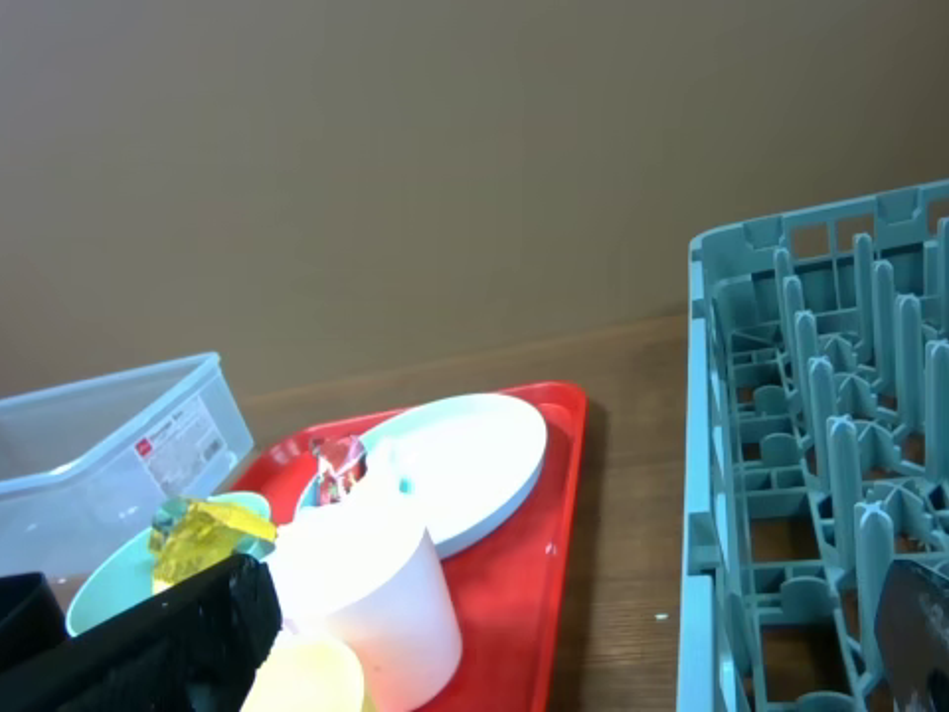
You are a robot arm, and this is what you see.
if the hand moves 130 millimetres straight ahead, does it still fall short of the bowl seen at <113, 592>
Yes.

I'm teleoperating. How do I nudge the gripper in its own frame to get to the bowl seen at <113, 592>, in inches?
11.3 inches to the left / 9.0 inches down / 8.8 inches forward.

